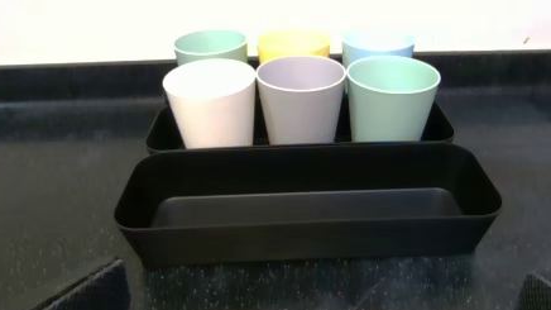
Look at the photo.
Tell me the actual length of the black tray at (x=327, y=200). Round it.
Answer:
approximately 27 cm
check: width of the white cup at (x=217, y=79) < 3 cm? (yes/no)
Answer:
no
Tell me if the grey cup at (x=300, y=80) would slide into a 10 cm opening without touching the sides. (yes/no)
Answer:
yes
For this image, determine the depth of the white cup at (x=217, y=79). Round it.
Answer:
approximately 36 cm
